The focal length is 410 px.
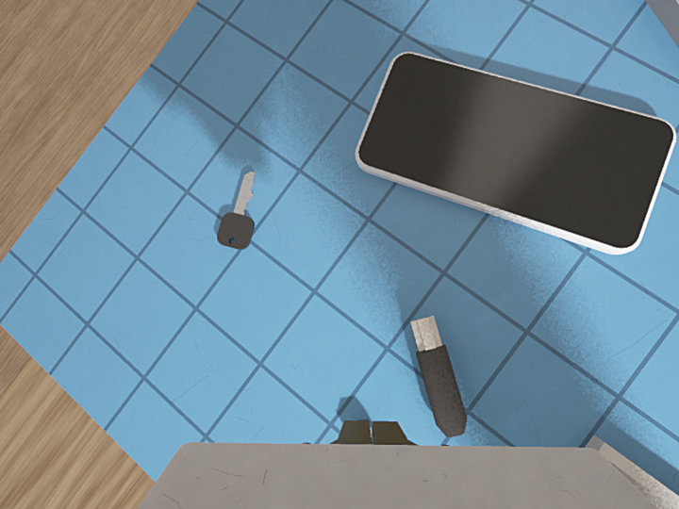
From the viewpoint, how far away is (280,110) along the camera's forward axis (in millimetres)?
241

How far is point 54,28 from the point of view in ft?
3.545

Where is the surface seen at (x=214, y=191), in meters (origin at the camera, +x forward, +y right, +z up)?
(0.242, -0.073, 0.037)

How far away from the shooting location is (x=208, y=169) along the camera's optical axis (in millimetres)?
244

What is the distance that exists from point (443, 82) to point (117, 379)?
9.63 inches

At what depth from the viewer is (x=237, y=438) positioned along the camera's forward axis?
22.0cm

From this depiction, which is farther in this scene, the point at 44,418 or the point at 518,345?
the point at 44,418

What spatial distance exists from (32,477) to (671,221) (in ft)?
1.211

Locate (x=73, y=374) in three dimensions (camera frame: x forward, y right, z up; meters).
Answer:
(0.241, -0.155, -0.070)

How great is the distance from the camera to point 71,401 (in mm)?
241

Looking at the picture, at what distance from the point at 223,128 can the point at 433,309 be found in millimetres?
160

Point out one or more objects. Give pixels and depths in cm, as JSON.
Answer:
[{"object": "plug", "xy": [438, 378], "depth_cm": 19.7}, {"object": "phone", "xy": [518, 151], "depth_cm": 20.8}, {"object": "key", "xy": [239, 219], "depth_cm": 23.3}]

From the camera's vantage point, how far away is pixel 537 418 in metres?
0.198

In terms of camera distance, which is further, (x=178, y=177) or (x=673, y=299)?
(x=178, y=177)

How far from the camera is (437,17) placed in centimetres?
23.3

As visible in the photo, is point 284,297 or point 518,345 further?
point 284,297

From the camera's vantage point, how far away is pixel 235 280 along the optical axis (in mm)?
232

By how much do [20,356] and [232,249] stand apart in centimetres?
103.5
